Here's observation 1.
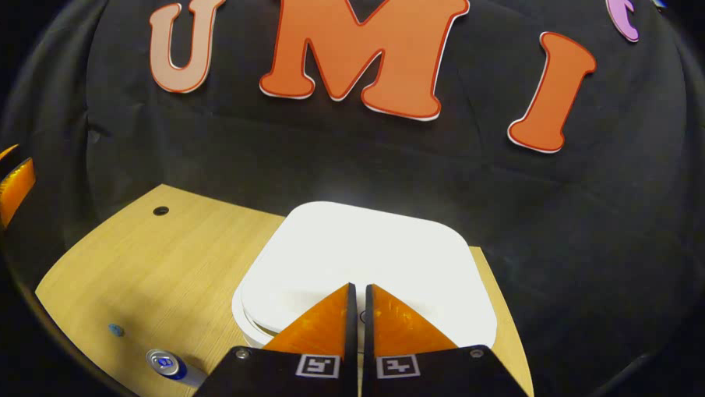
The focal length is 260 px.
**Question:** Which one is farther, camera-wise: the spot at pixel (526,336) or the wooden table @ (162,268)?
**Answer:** spot at pixel (526,336)

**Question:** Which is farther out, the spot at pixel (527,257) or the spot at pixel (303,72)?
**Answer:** spot at pixel (527,257)

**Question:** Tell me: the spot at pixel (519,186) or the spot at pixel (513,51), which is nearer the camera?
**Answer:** spot at pixel (513,51)

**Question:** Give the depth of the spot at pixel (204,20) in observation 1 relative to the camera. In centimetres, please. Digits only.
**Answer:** 33.8

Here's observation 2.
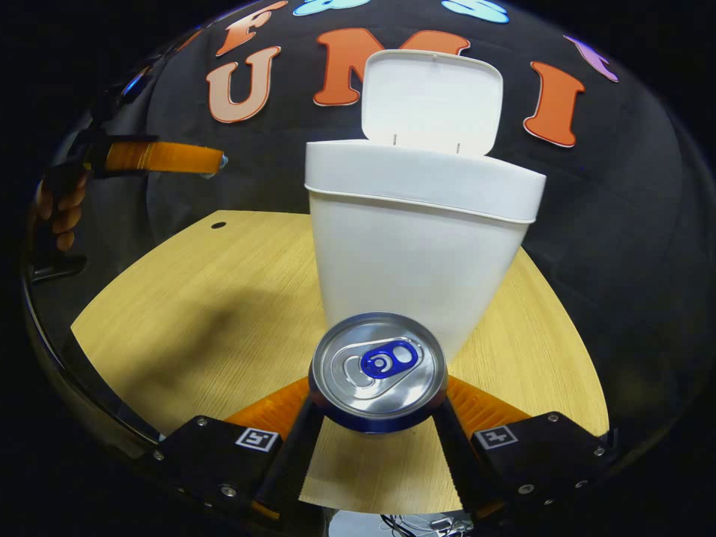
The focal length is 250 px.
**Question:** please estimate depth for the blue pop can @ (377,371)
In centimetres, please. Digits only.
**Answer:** 9.9

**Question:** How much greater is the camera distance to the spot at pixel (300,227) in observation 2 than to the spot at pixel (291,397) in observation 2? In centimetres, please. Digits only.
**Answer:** 47.6

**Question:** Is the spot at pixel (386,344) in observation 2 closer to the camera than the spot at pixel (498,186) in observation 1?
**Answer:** yes

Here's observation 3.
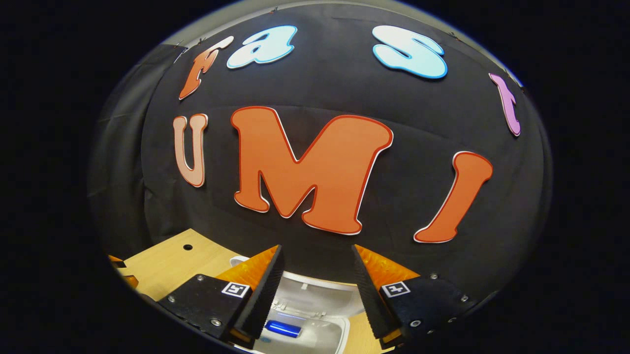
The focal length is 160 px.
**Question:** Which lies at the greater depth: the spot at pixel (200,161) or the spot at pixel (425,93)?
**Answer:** spot at pixel (200,161)

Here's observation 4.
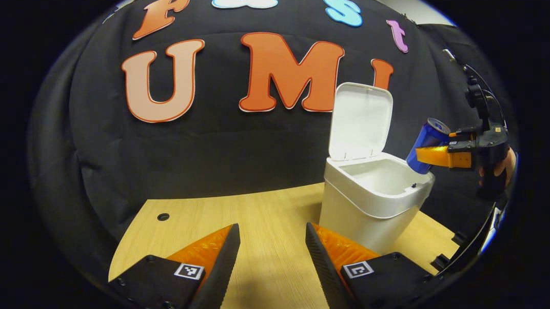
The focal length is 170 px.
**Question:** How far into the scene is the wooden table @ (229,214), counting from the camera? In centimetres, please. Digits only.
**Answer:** 54.3

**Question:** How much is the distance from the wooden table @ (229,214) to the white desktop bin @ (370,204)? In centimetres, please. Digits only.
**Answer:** 48.2

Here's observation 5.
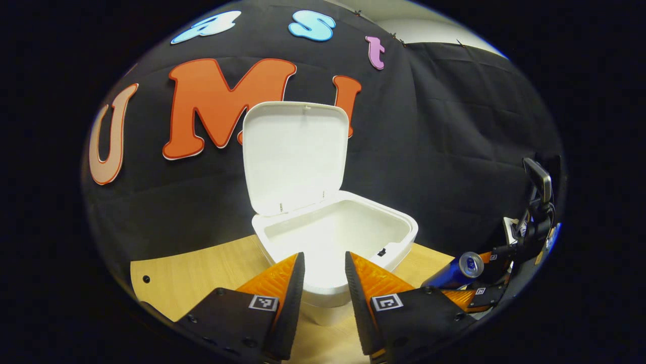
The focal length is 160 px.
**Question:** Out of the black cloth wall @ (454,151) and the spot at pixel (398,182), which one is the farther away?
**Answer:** spot at pixel (398,182)

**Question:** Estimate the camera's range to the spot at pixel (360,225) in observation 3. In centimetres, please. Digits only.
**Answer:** 31.5

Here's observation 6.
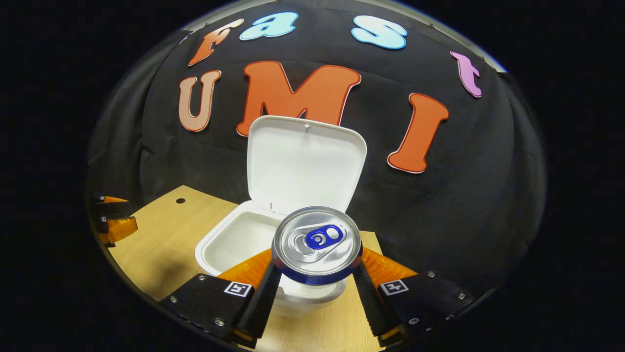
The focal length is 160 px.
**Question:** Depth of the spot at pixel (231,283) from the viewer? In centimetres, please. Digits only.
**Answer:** 6.3

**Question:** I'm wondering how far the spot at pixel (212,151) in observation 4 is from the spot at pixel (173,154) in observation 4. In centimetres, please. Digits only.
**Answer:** 13.8

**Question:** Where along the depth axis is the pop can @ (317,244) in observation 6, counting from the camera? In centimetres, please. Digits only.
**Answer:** 9.8

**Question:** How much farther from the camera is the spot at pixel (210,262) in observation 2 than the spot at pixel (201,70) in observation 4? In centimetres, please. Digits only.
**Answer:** 5.7

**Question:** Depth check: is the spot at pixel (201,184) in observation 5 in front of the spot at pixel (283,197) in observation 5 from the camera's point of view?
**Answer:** no

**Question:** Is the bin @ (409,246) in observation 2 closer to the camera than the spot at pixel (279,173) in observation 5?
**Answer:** yes

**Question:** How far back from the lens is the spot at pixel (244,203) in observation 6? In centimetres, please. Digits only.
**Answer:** 25.0

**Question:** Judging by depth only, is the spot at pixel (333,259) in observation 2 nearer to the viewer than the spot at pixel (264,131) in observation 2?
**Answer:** yes

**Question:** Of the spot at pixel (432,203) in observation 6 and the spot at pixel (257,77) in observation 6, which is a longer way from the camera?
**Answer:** spot at pixel (432,203) in observation 6

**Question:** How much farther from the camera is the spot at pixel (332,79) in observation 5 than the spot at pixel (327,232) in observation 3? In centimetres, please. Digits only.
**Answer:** 12.6

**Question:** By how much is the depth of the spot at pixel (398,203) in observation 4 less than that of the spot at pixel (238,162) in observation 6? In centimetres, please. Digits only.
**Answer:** 29.8

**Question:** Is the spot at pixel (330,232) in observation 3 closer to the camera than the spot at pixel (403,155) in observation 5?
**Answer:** yes

